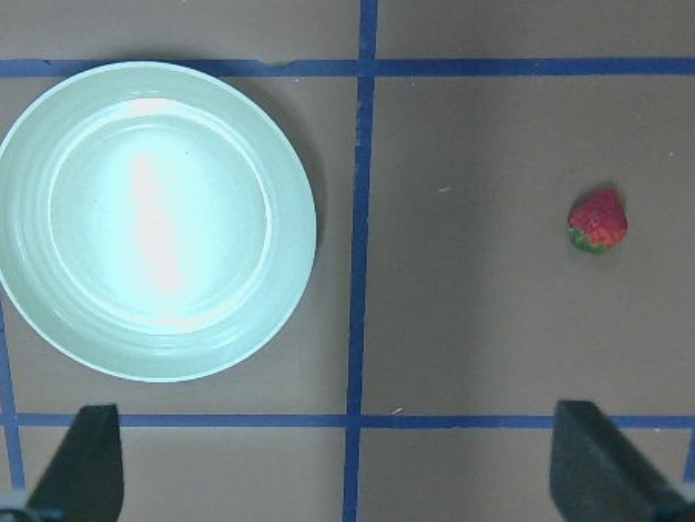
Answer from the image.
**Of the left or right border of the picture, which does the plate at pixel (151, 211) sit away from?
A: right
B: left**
A

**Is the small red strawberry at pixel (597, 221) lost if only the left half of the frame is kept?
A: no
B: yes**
B

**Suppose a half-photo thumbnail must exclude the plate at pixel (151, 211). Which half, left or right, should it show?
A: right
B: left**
A

